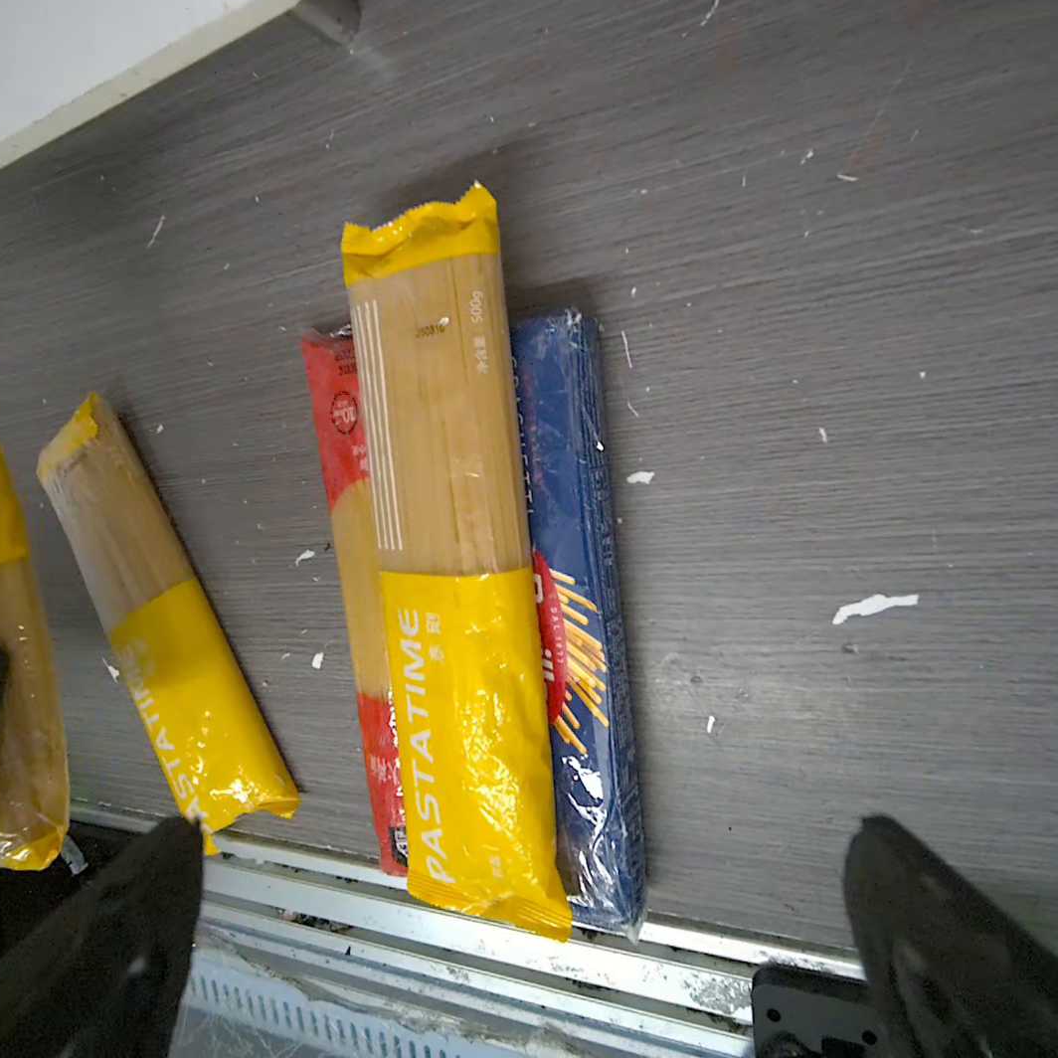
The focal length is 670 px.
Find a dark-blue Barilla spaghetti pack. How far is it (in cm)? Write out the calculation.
Position in the image: (556, 343)
Endpoints: (552, 312), (608, 929)
Apparent span = sqrt((608 - 552)**2 + (929 - 312)**2) = 620 px
Actual span ~ 27.2 cm
Distance from the camera = focal length * actual span / apparent span = 670 * 27.2 / 620 = 29.4 cm
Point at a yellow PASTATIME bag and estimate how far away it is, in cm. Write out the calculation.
Position in the image: (218, 753)
Endpoints: (64, 427), (244, 813)
Apparent span = sqrt((244 - 64)**2 + (813 - 427)**2) = 426 px
Actual span ~ 26.6 cm
Distance from the camera = focal length * actual span / apparent span = 670 * 26.6 / 426 = 41.8 cm
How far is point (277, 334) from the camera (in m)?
0.41
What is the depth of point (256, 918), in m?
0.47
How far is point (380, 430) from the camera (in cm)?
31.9
